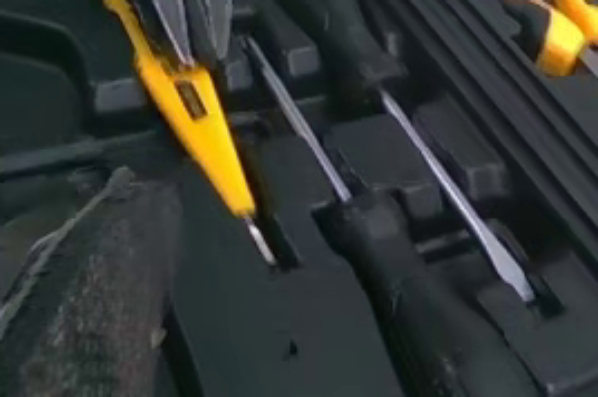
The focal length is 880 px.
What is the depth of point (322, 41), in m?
0.264
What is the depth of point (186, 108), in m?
0.230
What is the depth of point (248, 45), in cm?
26.0
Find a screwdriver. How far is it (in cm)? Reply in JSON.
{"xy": [181, 90], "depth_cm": 23.4}
